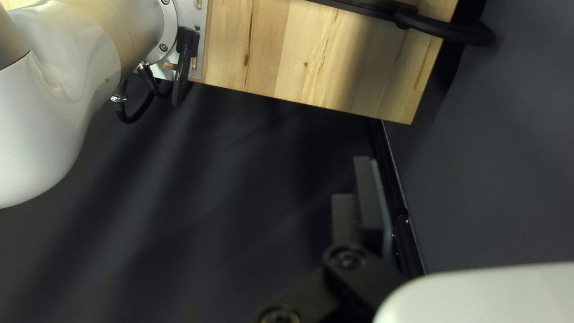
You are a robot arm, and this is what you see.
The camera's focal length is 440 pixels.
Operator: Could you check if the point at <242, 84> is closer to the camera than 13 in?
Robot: no
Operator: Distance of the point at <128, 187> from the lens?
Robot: 32.9 in
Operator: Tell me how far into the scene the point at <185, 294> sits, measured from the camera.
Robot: 26.8 in
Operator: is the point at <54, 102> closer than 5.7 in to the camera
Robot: no
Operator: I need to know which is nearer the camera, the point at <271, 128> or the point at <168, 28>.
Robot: the point at <168, 28>
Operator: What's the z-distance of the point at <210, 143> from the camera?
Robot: 37.6 in
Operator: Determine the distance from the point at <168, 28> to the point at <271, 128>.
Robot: 19.8 in
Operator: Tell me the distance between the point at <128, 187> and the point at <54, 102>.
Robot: 21.9 in
